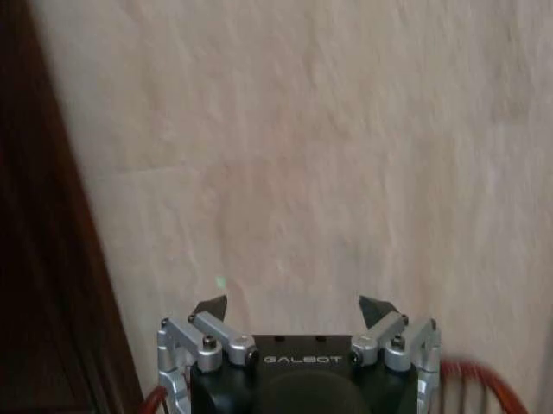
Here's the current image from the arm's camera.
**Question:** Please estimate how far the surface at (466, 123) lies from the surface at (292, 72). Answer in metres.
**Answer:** Around 0.171 m

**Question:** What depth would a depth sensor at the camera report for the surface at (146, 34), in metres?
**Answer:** Around 0.270 m

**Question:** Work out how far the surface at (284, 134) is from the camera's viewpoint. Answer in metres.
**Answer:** Around 0.283 m

